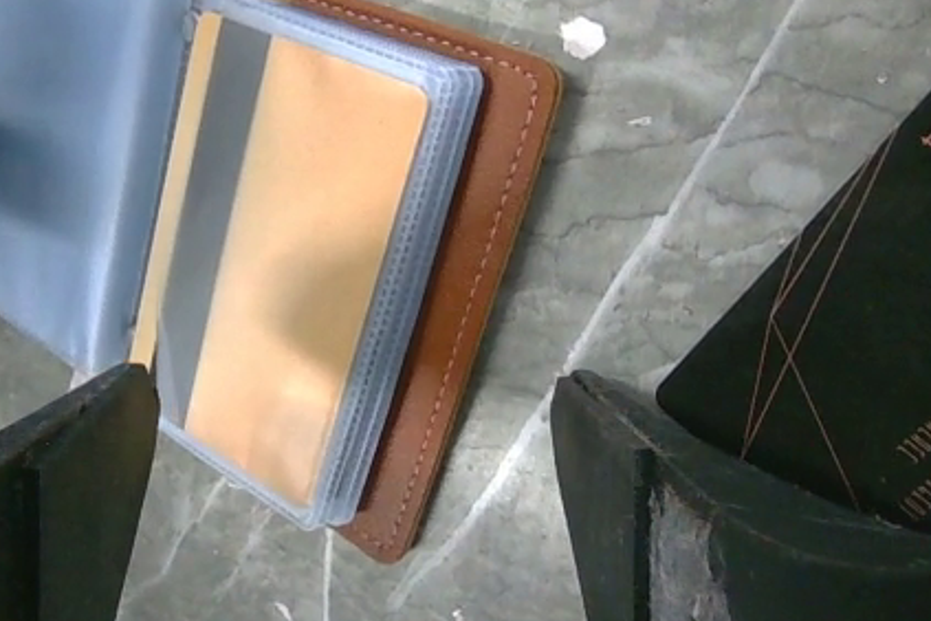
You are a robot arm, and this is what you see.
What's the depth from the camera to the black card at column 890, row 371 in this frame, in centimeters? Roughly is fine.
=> around 13cm
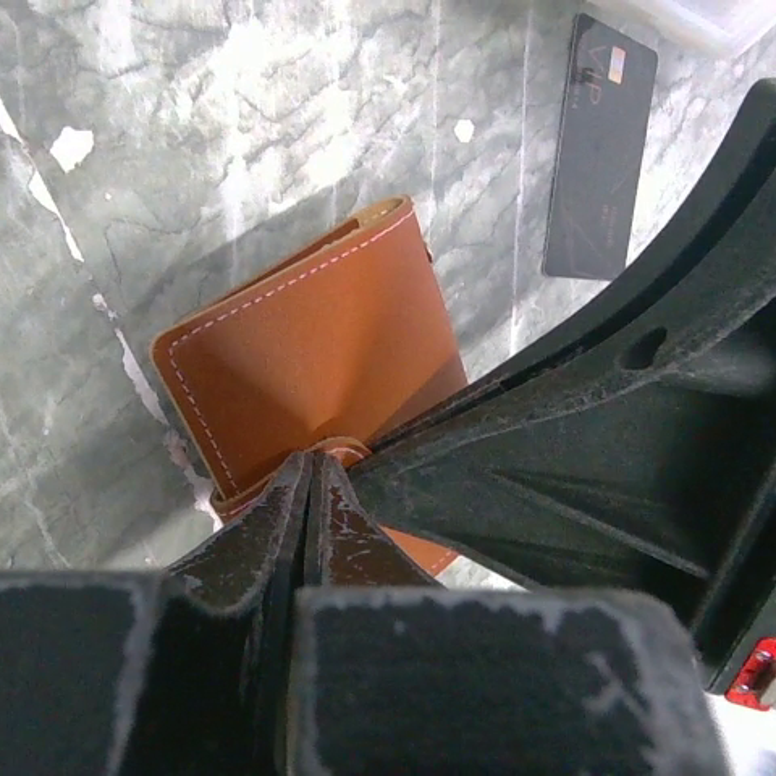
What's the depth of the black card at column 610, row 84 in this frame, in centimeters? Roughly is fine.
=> around 22cm
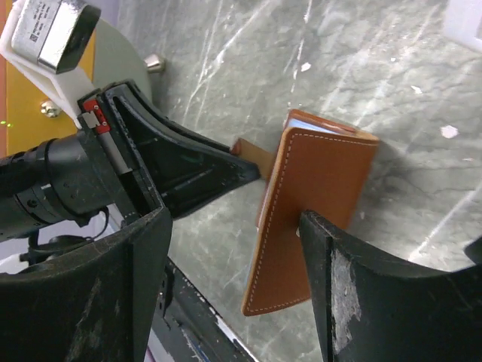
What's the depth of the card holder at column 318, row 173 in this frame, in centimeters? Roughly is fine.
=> around 15cm
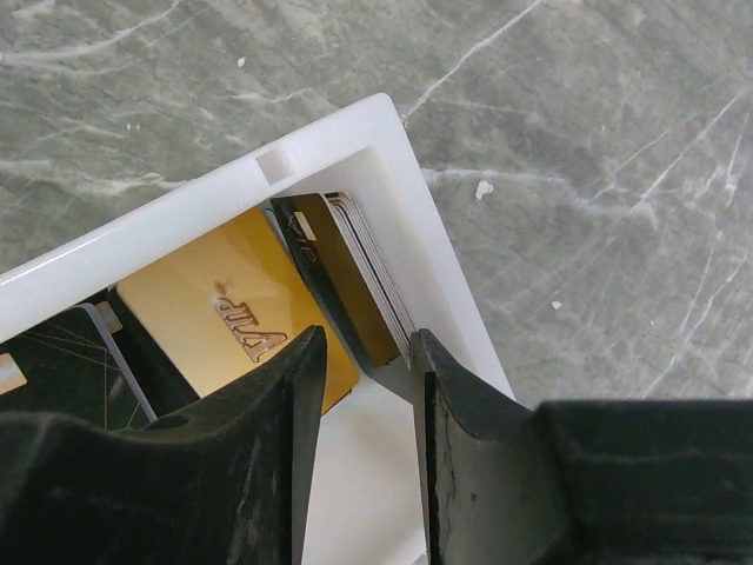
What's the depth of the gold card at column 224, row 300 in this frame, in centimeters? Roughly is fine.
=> around 16cm
